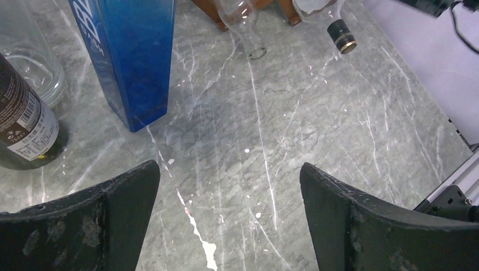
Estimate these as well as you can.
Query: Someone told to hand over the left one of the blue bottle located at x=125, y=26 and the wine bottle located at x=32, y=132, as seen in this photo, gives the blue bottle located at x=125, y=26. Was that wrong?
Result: yes
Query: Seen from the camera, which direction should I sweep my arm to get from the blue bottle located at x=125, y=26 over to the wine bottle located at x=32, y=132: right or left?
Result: left
